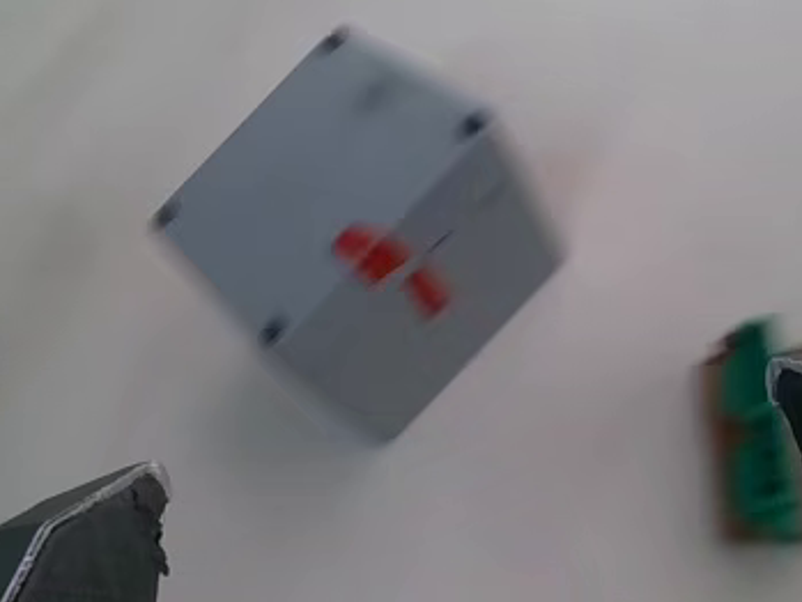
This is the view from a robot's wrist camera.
How wide is the grey box, for grasping purposes? -> around 0.086 metres
